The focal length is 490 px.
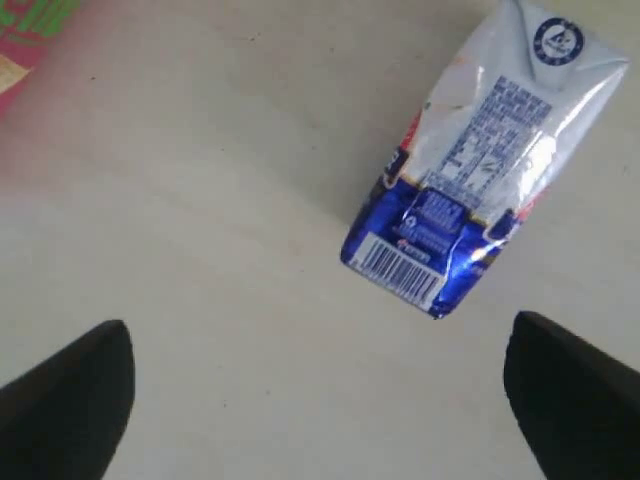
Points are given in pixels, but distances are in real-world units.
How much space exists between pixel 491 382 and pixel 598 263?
6.9cm

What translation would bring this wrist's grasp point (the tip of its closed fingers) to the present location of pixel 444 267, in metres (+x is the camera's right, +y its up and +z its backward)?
(0.044, 0.015, -0.051)

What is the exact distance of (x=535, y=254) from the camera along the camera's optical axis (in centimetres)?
20.8

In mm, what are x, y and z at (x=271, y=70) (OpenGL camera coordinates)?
(-21, 66, -218)

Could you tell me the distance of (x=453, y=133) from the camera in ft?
0.525

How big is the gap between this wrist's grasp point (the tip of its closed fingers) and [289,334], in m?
0.122

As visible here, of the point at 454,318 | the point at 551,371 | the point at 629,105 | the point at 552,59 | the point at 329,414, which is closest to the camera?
the point at 551,371

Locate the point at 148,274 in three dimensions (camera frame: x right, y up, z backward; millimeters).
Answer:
(-86, -28, -250)

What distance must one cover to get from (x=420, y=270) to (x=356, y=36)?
4.08 inches

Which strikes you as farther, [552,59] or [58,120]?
[58,120]

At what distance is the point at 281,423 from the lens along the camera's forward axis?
9.83 inches

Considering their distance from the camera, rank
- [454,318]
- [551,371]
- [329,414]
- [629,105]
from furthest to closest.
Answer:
[329,414], [454,318], [629,105], [551,371]

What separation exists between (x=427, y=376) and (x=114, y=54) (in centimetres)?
20.9

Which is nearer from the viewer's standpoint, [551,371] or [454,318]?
[551,371]

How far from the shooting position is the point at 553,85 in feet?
0.493

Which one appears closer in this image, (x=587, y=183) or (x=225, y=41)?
(x=587, y=183)

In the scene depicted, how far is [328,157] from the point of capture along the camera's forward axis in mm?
220

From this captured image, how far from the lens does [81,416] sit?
0.094 meters

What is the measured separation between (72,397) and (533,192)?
143mm

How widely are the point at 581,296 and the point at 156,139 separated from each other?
0.202 m

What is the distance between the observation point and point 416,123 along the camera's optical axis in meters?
0.172

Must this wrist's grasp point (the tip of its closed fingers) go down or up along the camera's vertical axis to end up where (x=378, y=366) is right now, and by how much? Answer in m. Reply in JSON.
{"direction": "down", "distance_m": 0.037}

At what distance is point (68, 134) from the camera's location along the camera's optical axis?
0.806ft

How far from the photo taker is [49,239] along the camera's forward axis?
0.259 meters

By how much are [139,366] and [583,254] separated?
0.220 meters

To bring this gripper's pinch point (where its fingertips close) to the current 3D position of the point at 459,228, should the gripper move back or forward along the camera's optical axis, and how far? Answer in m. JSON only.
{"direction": "forward", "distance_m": 0.048}

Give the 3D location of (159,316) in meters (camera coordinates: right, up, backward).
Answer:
(-0.081, -0.050, -0.253)
